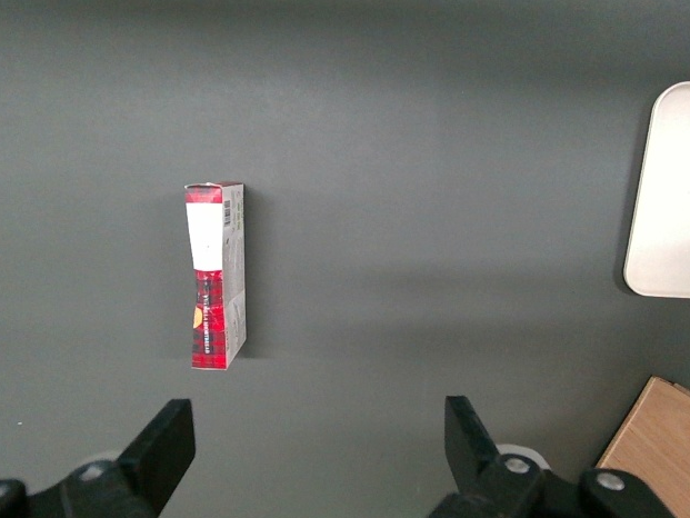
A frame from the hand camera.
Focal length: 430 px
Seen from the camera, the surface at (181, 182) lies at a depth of 0.531 meters.
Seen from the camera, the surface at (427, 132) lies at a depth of 0.522 meters.
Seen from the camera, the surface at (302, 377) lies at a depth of 0.583 meters.
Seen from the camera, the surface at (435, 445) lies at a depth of 0.606 meters.
